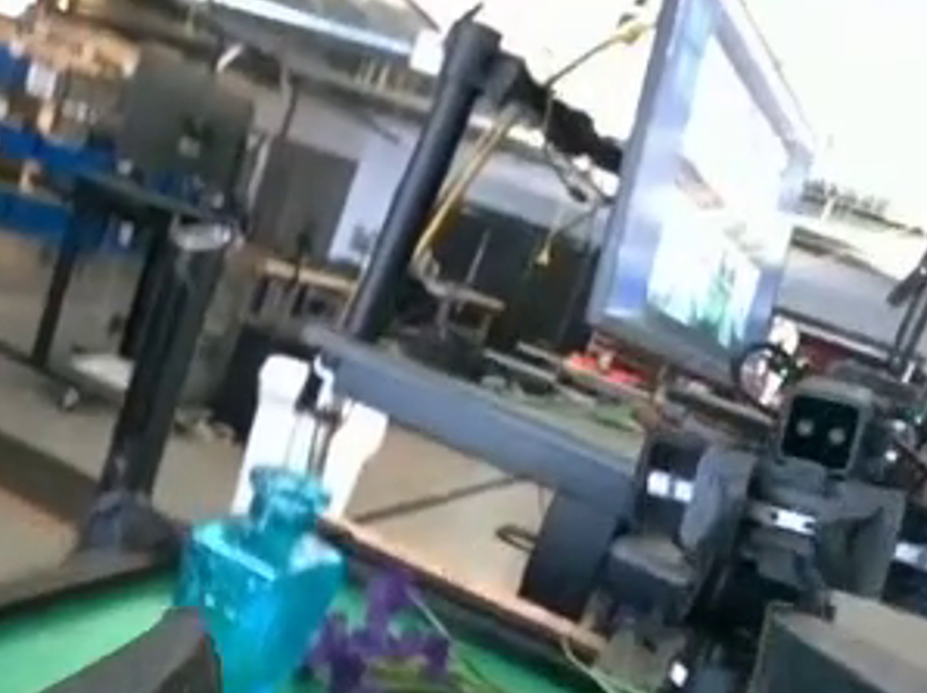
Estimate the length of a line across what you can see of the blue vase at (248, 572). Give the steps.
Actual span ~ 8.5 cm
Edge pixels: (202, 526), (312, 636)
Apparent span = sqrt((312 - 202)**2 + (636 - 526)**2) = 156 px
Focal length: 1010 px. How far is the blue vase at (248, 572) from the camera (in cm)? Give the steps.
Depth = focal length * actual span / apparent span = 1010 * 8.5 / 156 = 55.0 cm
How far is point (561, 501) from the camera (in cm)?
108.2
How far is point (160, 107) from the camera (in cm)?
420.3
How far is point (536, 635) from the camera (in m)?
0.806
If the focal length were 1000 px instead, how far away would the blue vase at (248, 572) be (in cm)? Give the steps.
Depth = focal length * actual span / apparent span = 1000 * 8.5 / 156 = 54.5 cm
